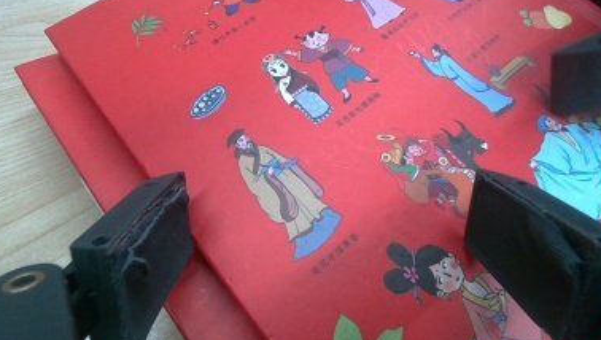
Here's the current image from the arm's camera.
the surface at <5, 80> depth value: 15.3 centimeters
distance from the surface at <145, 50> to the surface at <514, 193>: 12.2 centimeters
3D distance between the surface at <221, 318> and the surface at <574, 72>: 13.4 centimeters
the surface at <514, 193> camera range: 7.7 centimeters
the surface at <172, 202> distance from viewpoint: 7.9 centimeters
the surface at <132, 7> to the surface at <172, 202> dist: 9.6 centimeters
